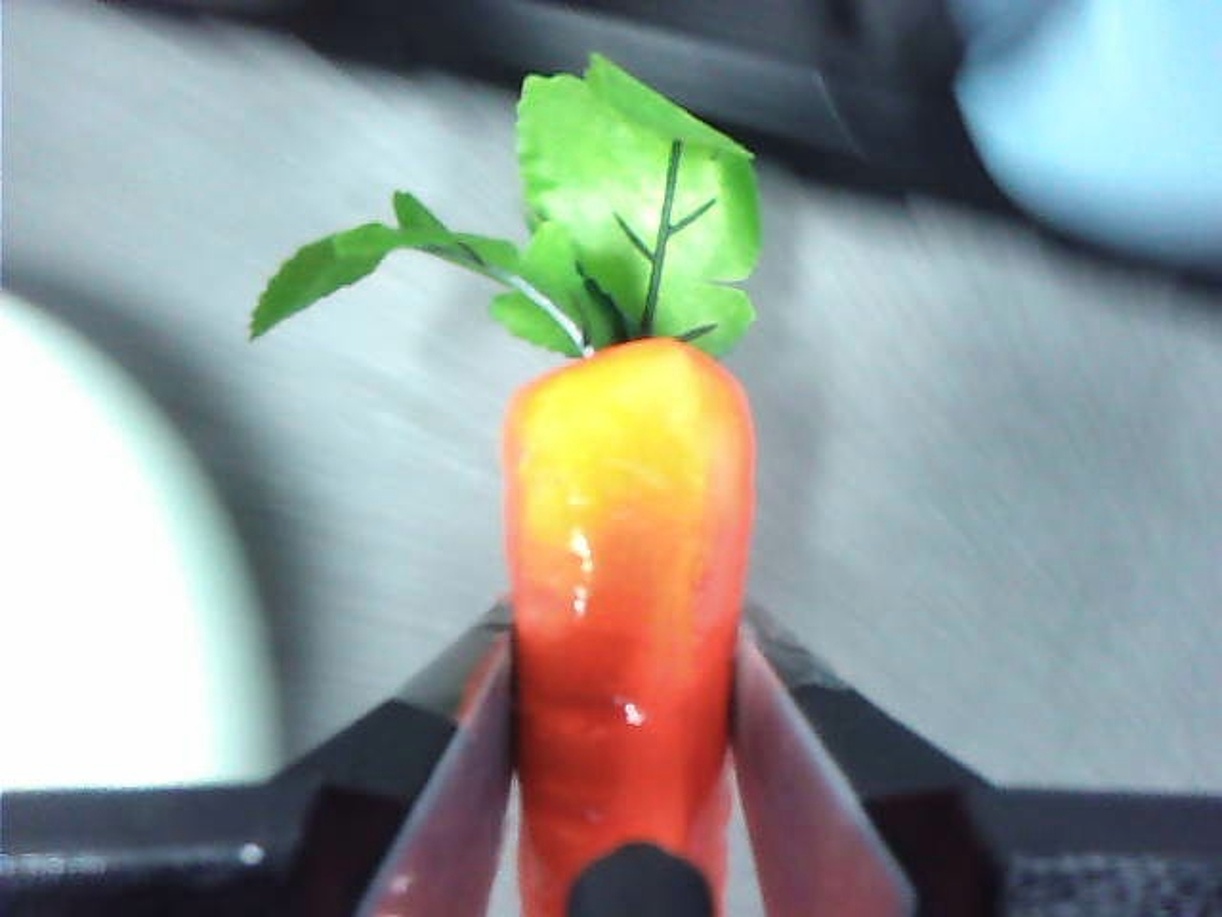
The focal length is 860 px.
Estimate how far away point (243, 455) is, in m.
0.179
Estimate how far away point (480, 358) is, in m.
0.183
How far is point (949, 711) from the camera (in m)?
0.165
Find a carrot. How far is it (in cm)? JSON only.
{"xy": [631, 444], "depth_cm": 10.8}
